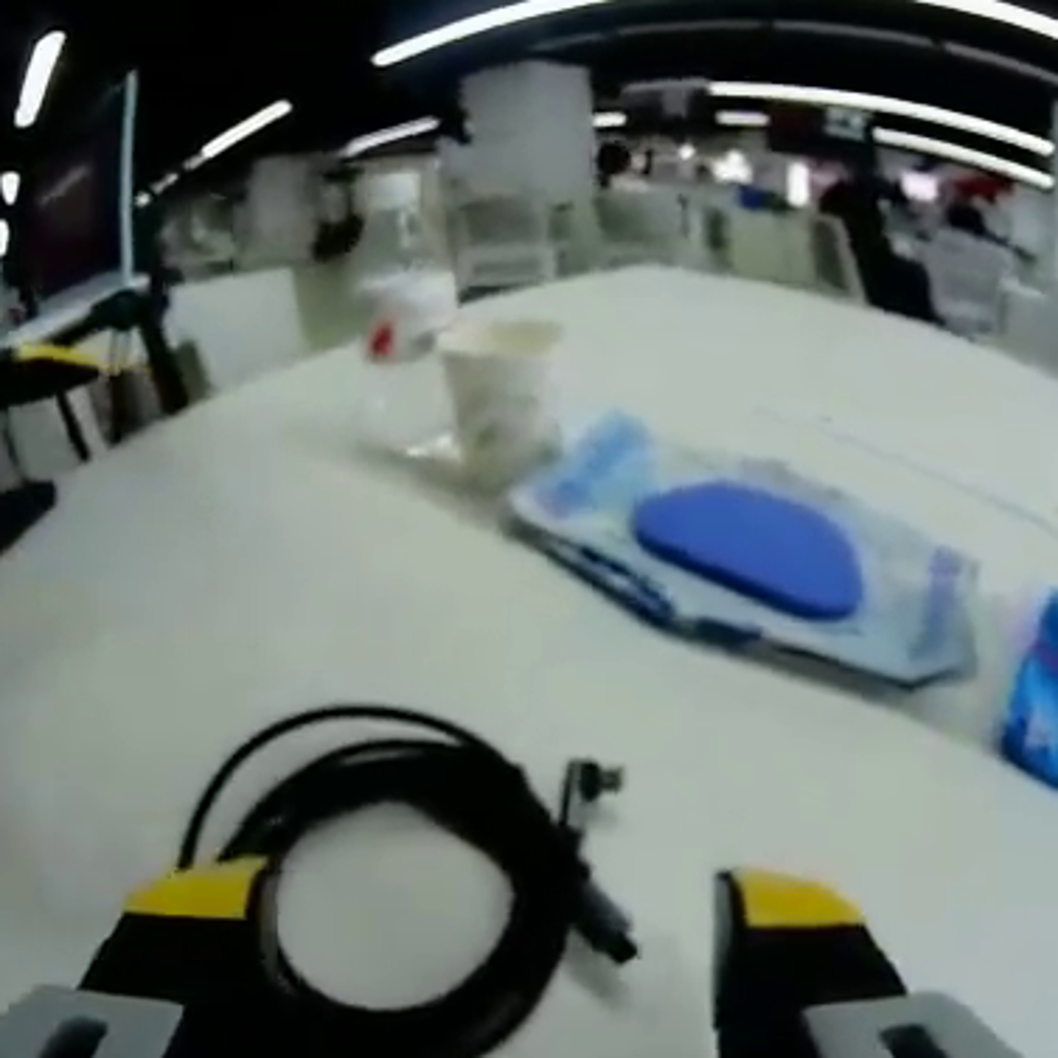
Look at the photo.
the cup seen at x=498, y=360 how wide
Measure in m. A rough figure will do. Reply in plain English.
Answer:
Around 0.05 metres, I'd say.
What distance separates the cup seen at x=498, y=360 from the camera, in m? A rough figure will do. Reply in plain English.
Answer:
Somewhere near 0.26 metres.
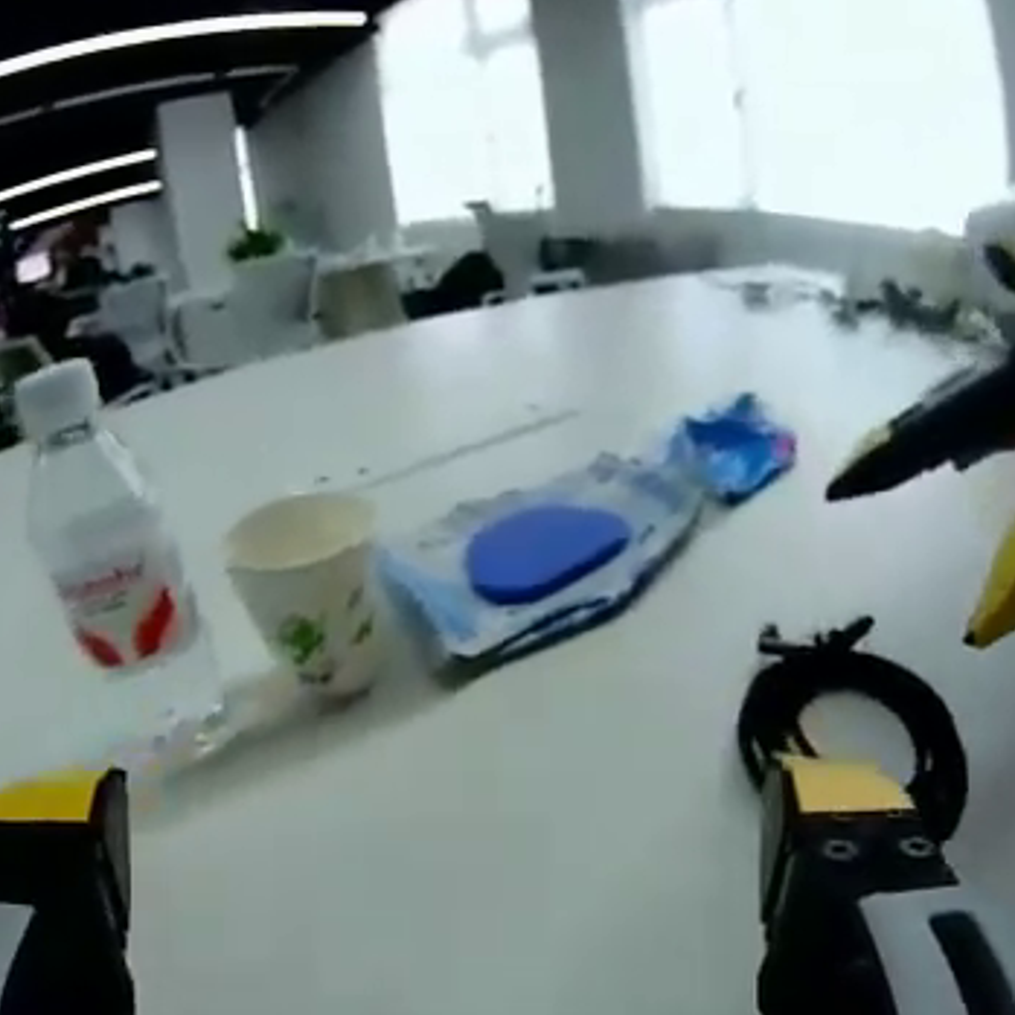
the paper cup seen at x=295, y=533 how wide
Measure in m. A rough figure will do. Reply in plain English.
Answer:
Around 0.05 metres, I'd say.
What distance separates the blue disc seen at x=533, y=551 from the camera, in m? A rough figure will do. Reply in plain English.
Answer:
Somewhere near 0.35 metres.
